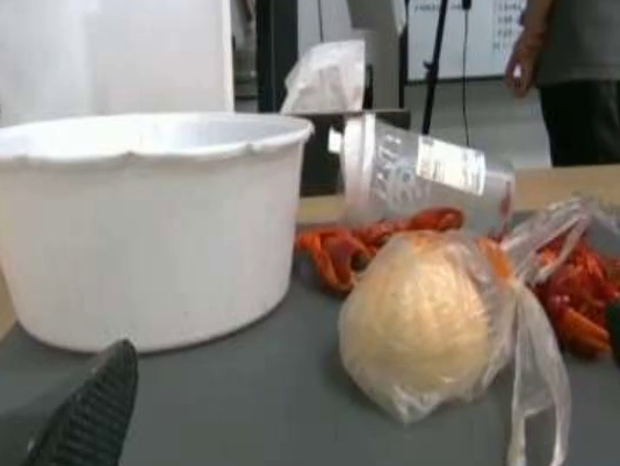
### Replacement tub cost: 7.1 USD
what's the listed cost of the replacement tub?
7.1 USD

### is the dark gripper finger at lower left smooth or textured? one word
Textured

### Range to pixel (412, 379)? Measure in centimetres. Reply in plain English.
Estimated at 28.1 cm.

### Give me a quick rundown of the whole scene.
A gray work surface holds a big white tub, a clear plastic container on its side, and a pale round item in a see-through bag. Reddish-orange pieces are piled behind and to the right of the bag. Someone is standing in the background, and a dark gripper finger pokes in at the lower left.

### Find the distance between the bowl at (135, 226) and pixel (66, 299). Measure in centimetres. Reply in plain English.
About 5.9 cm.

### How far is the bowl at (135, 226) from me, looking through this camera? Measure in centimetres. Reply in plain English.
Depth: 32.8 cm.

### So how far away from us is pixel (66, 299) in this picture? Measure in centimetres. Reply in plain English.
34.3 cm.

